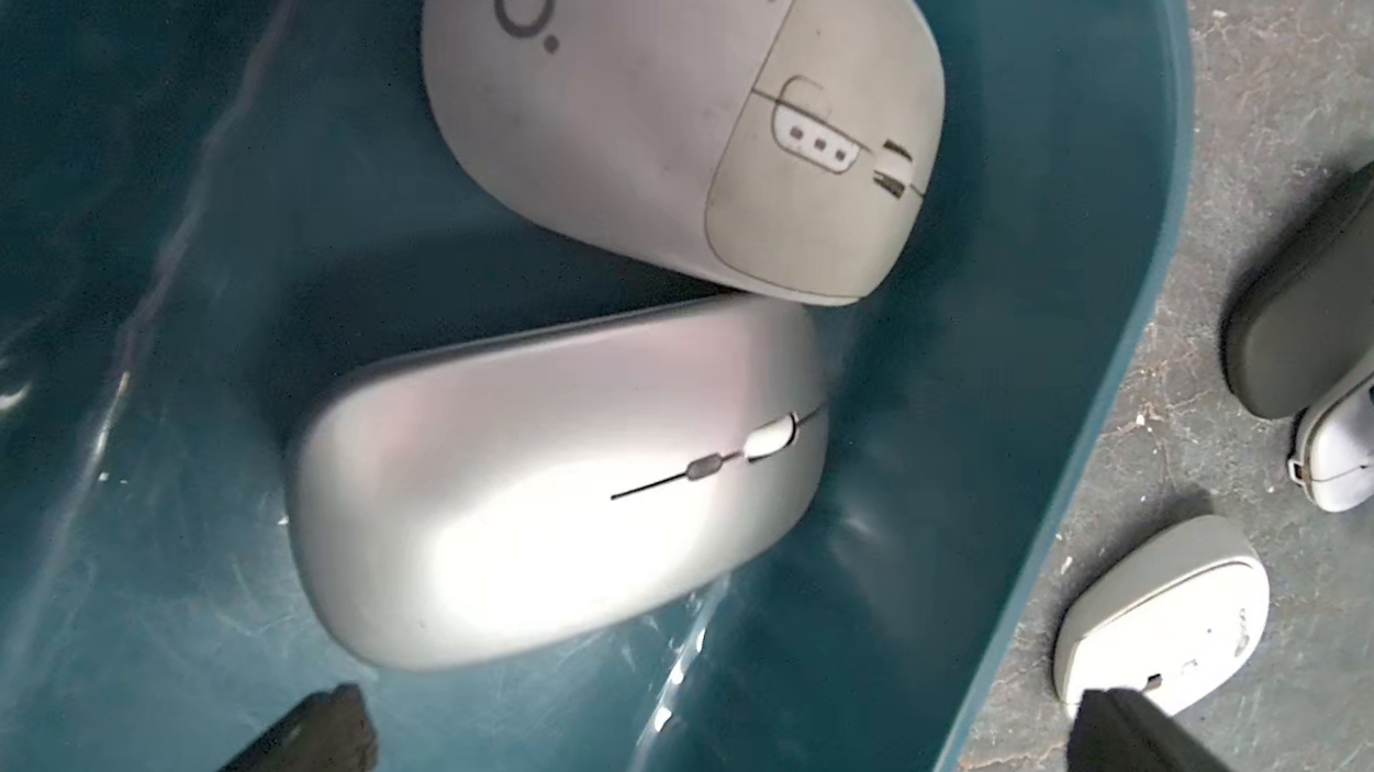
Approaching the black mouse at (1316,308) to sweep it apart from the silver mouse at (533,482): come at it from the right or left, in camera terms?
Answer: Left
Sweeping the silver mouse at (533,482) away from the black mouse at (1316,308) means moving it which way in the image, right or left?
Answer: Left
